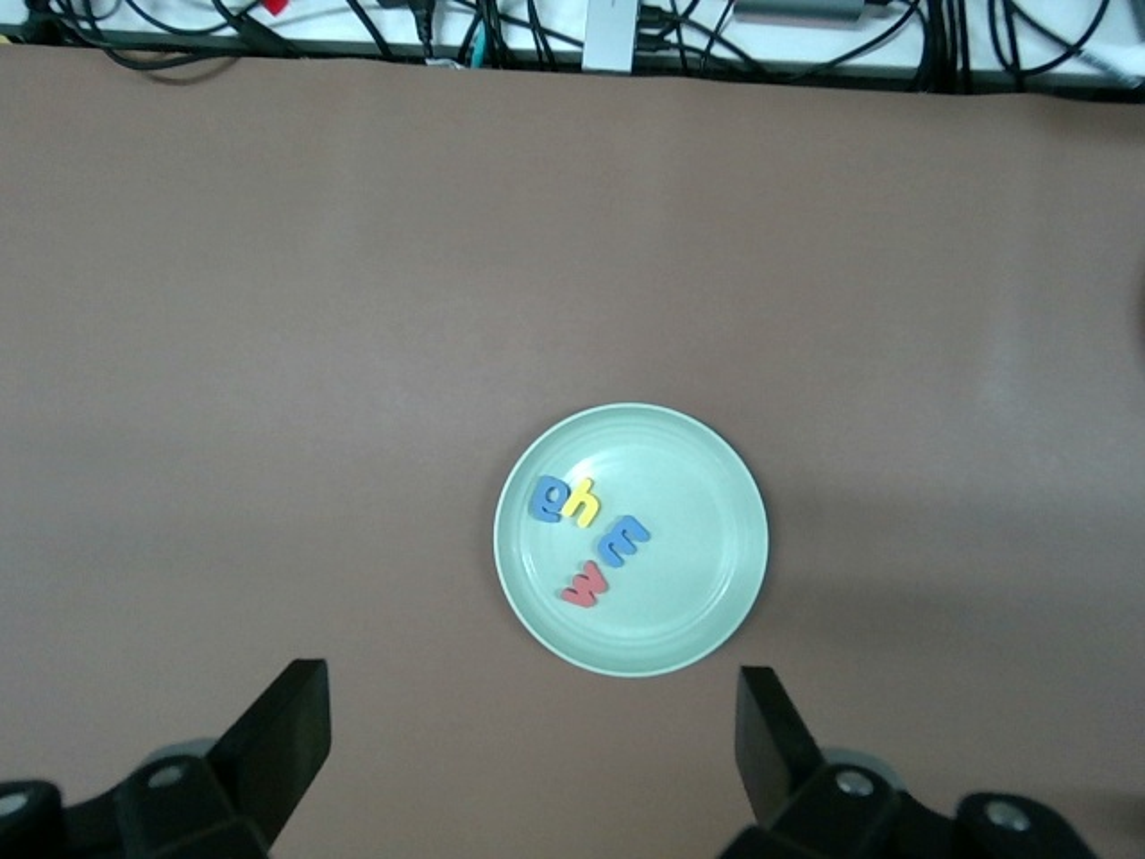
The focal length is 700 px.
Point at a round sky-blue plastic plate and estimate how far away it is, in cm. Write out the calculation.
Pixel: (677, 598)
Edge pixels: (494, 540), (768, 540)
Apparent size = 768 - 494 = 274 px
Real size: about 20.0 cm
Distance from the camera = focal length * real size / apparent size = 700 * 20.0 / 274 = 51.1 cm
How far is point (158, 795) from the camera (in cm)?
10.0
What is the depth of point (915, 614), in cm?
51.3
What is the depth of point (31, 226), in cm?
57.5
